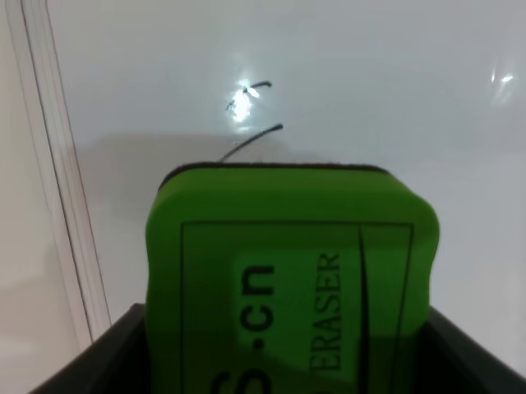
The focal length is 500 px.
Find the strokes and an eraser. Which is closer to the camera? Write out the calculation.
Strokes: pixel (252, 140), depth ≈ 25.5 cm
Eraser: pixel (292, 280), depth ≈ 9.5 cm
Compare the depths: 9.5 < 25.5
Closer to the camera: eraser
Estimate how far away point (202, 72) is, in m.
0.245
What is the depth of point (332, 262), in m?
0.097
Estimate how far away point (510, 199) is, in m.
0.285
